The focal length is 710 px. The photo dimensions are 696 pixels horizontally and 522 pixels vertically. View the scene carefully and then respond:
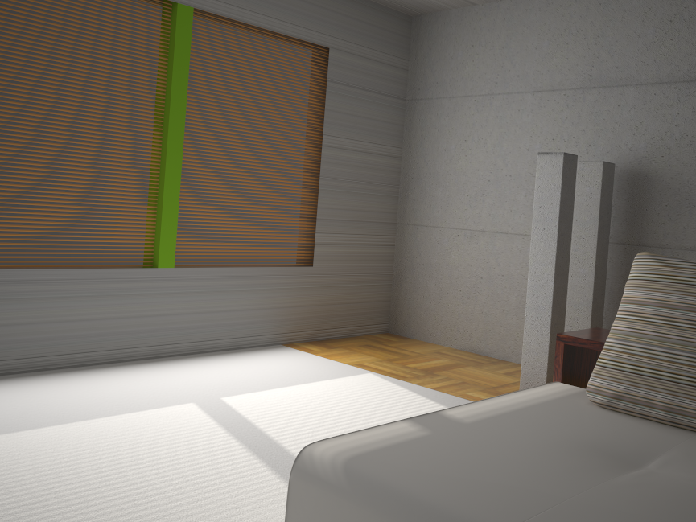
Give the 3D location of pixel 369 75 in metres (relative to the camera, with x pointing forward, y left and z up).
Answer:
(6.54, -0.20, 1.73)

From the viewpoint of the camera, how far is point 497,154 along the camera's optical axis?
6.20 meters

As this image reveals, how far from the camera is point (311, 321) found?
6349 mm

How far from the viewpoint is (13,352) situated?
4.54 m

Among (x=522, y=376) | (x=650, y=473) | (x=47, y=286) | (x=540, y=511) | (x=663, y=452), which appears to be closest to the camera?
(x=540, y=511)

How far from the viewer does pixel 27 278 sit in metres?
4.55

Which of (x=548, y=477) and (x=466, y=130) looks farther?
(x=466, y=130)

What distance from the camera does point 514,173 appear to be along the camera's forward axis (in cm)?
609

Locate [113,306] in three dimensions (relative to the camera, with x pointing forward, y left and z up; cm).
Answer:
(499, 163, -32)

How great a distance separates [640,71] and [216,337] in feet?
12.6

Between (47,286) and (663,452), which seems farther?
(47,286)

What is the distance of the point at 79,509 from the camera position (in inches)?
108

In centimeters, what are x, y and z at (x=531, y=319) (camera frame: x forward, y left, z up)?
(492, -126, -40)

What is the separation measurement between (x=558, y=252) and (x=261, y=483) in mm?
2649

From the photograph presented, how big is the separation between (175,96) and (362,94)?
1.98 meters

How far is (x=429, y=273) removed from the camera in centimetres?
674

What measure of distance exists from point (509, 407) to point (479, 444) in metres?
0.49

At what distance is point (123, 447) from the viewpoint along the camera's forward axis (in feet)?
11.3

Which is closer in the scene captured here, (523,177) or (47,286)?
(47,286)

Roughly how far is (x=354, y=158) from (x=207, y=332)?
2.11 m

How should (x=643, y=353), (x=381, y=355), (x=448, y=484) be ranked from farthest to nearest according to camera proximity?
(x=381, y=355) → (x=643, y=353) → (x=448, y=484)

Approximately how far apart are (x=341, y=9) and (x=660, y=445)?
16.1 ft

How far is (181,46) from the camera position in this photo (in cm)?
512
